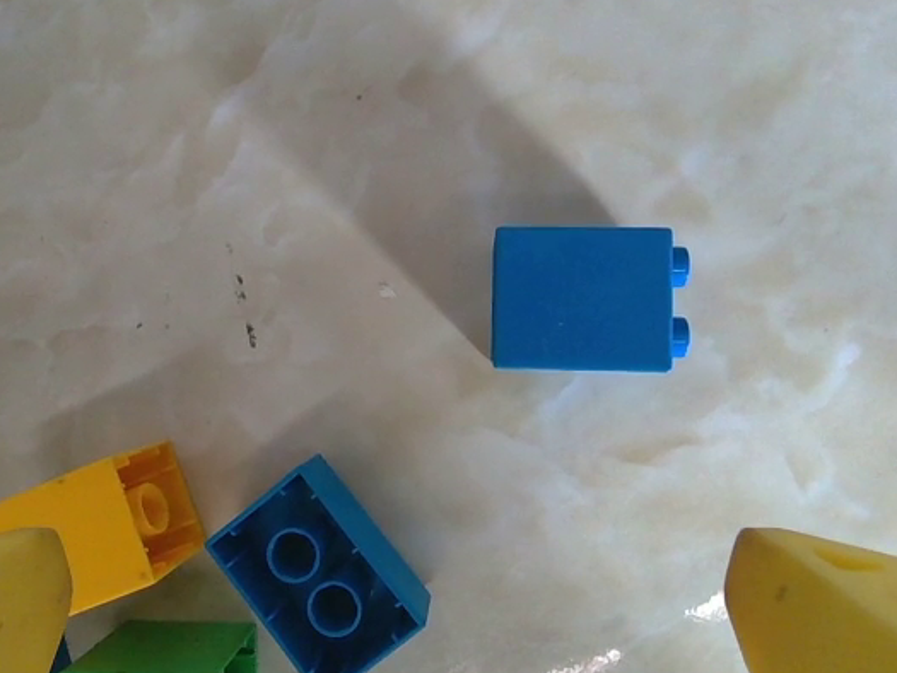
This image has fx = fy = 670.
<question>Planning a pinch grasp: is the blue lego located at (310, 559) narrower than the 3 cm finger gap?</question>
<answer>No.</answer>
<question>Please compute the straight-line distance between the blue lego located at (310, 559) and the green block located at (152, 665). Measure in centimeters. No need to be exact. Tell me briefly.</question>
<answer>Straight line: 5 cm.</answer>
